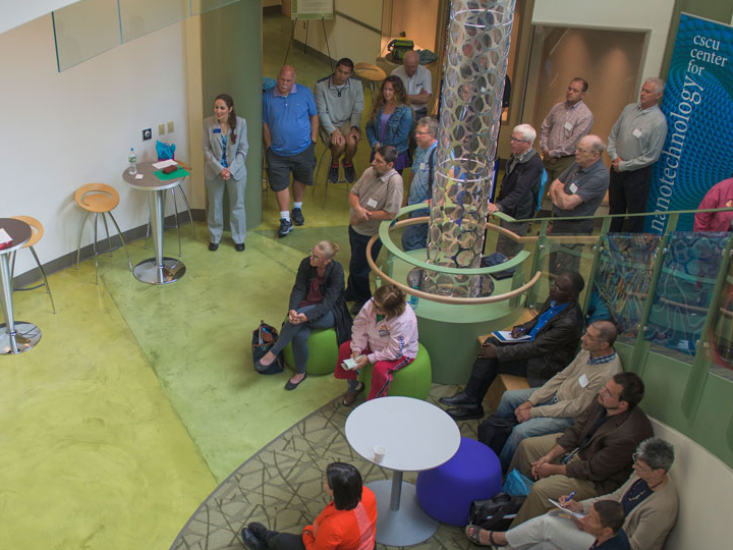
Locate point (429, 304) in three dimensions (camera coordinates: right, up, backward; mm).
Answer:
(511, -244, -7351)

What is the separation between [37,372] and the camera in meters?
7.33

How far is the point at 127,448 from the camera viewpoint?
21.4 feet

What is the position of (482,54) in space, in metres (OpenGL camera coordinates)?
(0.85, 1.64, -6.76)

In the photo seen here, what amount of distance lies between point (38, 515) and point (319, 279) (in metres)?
2.84

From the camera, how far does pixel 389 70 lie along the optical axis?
44.6ft

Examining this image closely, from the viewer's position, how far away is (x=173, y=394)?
283 inches

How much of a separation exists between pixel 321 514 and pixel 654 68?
7.19m

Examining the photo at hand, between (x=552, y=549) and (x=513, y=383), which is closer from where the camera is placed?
(x=552, y=549)

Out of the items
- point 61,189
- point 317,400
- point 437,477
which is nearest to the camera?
point 437,477

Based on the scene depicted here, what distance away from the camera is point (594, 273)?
6.52 m

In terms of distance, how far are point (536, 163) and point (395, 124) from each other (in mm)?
2132

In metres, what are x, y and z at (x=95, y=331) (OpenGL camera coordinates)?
(-2.50, -0.52, -7.96)

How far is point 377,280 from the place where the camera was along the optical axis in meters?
8.03

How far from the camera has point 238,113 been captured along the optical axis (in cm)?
926

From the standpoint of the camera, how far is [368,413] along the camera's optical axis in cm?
595

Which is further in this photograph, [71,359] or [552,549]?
[71,359]

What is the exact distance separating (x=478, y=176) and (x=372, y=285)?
6.49 ft

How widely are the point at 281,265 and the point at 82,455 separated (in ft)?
11.4

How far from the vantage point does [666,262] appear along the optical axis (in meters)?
5.55

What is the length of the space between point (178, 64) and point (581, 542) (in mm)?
6608

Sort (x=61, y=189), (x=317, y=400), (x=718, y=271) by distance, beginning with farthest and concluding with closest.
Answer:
(x=61, y=189)
(x=317, y=400)
(x=718, y=271)

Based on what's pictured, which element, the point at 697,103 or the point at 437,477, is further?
the point at 697,103
